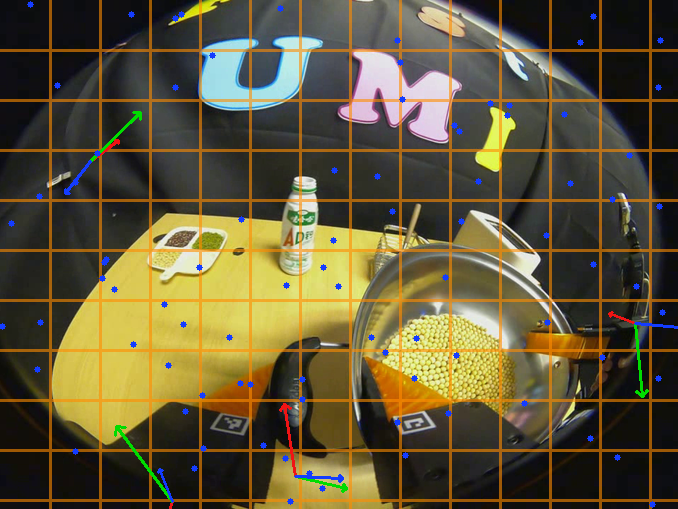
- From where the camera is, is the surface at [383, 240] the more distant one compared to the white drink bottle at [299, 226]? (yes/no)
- Yes.
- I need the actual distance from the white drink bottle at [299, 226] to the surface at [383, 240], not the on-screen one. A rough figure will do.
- ~19 centimeters.
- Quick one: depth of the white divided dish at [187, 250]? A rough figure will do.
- ~40 centimeters.
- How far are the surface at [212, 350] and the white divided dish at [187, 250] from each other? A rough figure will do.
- ~26 centimeters.
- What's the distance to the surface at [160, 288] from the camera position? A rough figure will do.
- ~32 centimeters.
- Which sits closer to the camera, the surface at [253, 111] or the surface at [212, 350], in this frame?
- The surface at [212, 350].
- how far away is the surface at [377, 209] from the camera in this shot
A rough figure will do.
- ~73 centimeters.
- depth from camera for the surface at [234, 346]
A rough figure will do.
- ~28 centimeters.
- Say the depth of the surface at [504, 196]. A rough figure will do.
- ~74 centimeters.
